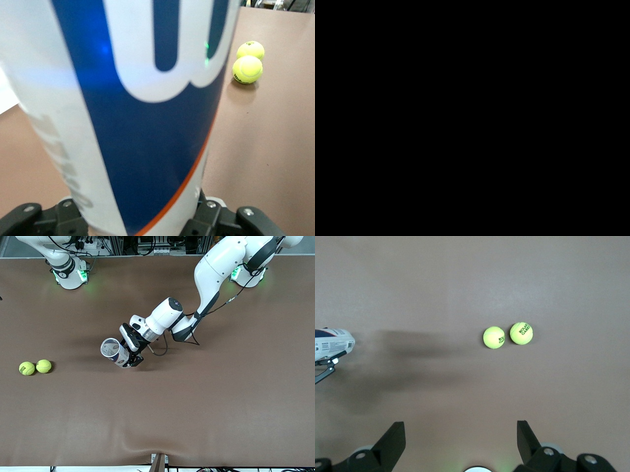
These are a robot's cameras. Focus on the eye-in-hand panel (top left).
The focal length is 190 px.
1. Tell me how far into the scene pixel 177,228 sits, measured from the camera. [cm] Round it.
~9 cm
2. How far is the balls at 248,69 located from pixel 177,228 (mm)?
~436 mm
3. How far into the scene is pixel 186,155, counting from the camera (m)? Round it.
~0.07 m
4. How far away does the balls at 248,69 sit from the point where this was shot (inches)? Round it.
~17 in
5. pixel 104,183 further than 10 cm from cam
no
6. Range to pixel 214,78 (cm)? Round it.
~6 cm
